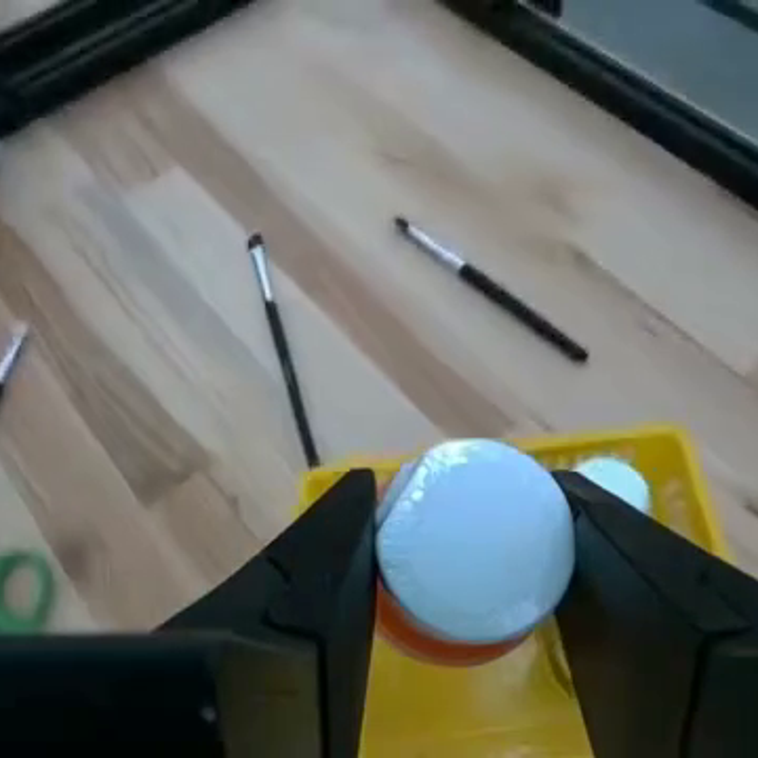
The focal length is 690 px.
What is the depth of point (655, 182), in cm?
40.1
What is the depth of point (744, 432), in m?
0.324
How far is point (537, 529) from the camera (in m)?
0.088
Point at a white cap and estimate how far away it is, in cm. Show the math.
Pixel: (472, 516)
Opposite edges: (475, 441), (475, 643)
Size in the image = 643 − 441 = 202 px
True size ≈ 2.6 cm
Distance from the camera = focal length × true size / size in the image = 690 × 2.6 / 202 = 8.9 cm
